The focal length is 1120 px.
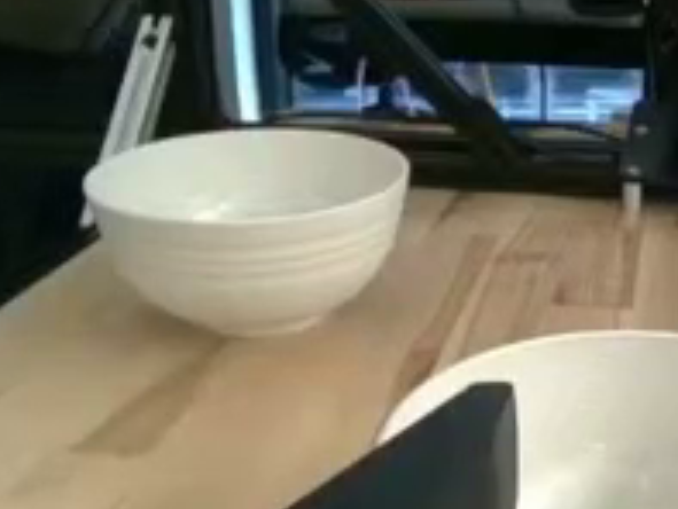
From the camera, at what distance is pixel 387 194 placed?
544mm

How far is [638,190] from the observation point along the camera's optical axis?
0.75 meters

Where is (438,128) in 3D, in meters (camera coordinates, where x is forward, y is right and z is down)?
(0.848, 0.076, -0.094)

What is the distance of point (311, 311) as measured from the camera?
0.56 m

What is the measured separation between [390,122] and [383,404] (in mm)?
404

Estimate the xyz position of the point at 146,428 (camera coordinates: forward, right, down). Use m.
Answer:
(0.505, -0.076, 0.072)

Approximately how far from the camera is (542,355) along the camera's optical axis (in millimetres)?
379

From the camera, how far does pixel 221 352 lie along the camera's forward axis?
1.865ft

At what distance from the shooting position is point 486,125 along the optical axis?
2.553 feet

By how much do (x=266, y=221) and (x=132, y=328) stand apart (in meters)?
0.12

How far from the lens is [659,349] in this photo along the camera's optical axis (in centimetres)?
37.7

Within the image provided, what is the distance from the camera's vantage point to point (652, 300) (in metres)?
0.59

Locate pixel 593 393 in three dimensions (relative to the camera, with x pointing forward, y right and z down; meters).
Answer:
(0.381, 0.088, 0.049)

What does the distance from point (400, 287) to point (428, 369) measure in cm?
10.5

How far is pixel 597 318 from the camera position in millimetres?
579

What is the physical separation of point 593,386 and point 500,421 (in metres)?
0.30

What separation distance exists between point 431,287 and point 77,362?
0.18m
